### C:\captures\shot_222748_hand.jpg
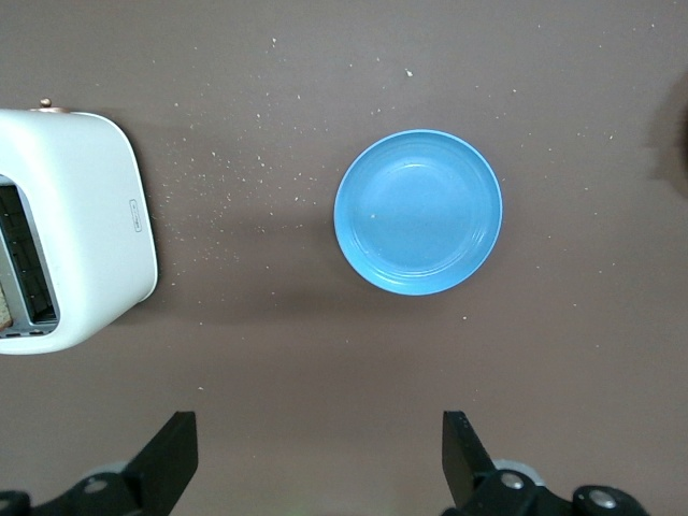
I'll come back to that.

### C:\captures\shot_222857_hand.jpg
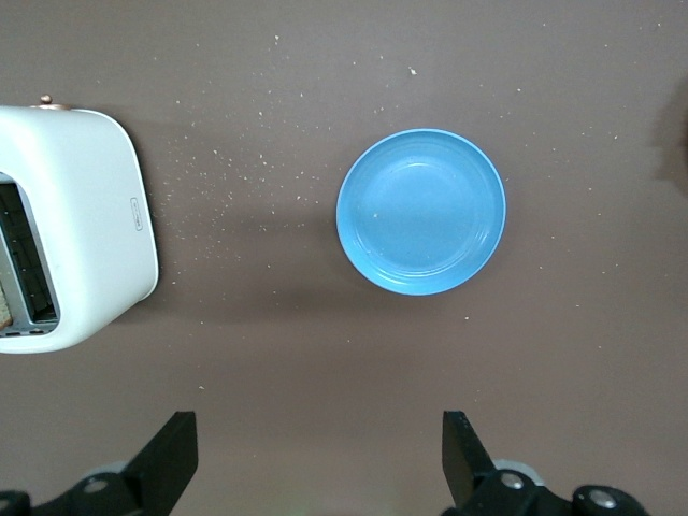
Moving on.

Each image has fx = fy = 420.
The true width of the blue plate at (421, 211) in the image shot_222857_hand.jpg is 19.9 centimetres.
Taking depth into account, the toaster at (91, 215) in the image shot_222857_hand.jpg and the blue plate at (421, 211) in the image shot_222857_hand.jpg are 35.0 centimetres apart.
